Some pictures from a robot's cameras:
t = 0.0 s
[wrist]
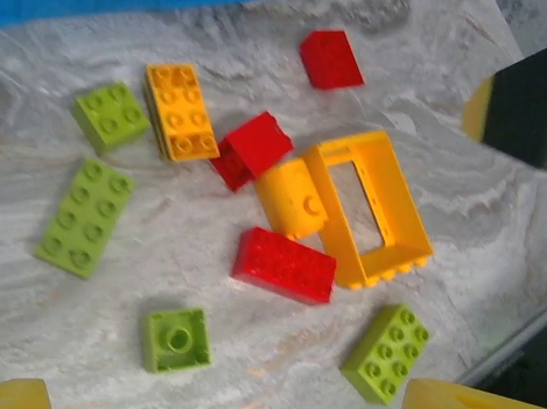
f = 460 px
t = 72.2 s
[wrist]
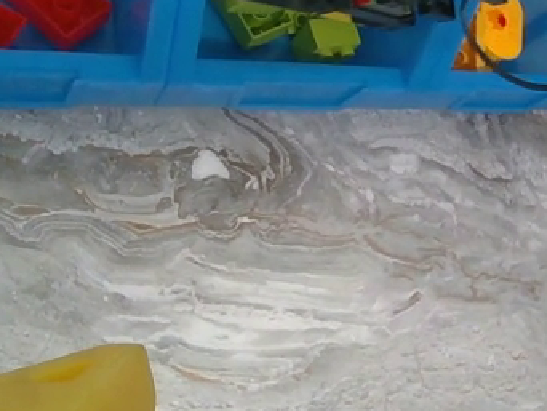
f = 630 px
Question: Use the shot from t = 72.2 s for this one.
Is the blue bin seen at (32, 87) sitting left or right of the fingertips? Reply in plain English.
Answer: Aligning the TCP with the blue bin seen at (32, 87) requires a shift to the left.

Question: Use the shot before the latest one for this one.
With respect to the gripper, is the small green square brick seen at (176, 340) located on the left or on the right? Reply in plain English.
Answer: Measured against the claw, the small green square brick seen at (176, 340) lies left.

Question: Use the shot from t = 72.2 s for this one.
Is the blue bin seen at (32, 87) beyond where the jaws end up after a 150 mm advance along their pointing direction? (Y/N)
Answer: Y.

